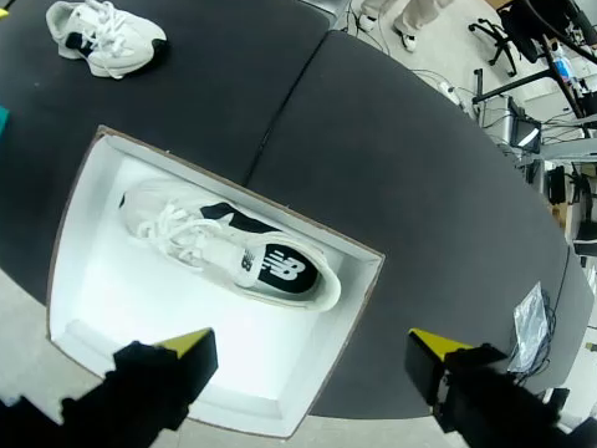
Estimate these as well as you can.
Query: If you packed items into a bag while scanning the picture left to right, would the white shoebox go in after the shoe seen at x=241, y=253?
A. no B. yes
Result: A.
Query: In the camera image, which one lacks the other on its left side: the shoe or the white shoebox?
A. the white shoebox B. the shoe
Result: A.
